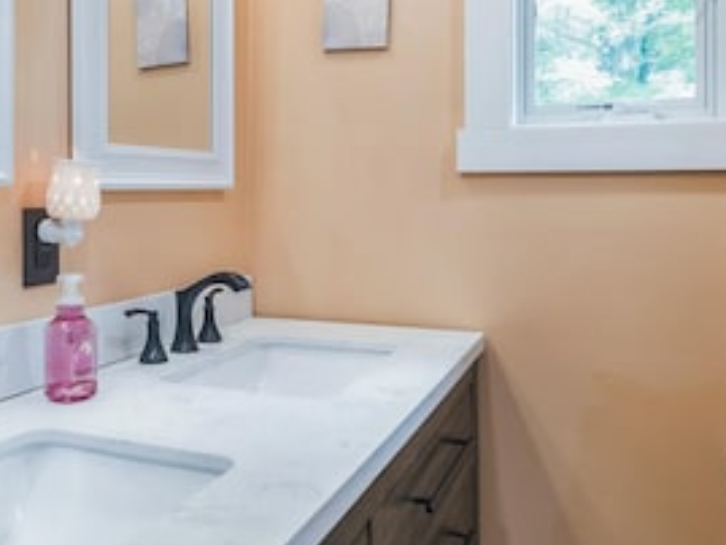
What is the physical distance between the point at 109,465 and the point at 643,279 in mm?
1113

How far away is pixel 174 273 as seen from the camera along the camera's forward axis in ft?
4.94

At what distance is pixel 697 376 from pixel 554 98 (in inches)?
24.4

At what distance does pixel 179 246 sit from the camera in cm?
152

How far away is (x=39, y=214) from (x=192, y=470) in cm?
48

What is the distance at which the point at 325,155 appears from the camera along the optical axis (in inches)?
68.6

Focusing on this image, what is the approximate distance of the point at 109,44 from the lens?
1223mm

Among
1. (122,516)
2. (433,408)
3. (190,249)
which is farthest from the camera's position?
(190,249)

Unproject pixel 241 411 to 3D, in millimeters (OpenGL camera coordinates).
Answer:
(-172, -183, -1023)

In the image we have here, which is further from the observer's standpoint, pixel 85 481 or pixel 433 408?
pixel 433 408

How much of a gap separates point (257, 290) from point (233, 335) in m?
0.24

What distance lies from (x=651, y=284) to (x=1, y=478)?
124 cm

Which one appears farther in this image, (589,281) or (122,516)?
(589,281)

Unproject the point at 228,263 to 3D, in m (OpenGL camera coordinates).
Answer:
(-0.33, 0.03, -1.73)

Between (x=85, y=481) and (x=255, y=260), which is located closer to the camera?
(x=85, y=481)

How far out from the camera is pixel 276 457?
86 centimetres

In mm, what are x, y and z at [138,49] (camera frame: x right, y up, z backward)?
(-434, 429, -1324)

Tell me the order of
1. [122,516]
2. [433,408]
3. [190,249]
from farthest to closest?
[190,249]
[433,408]
[122,516]

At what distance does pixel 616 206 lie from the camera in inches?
61.9

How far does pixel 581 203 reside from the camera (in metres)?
1.59

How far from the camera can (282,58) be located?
1.74 meters

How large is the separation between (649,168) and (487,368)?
527 mm

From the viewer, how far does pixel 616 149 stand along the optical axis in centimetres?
153
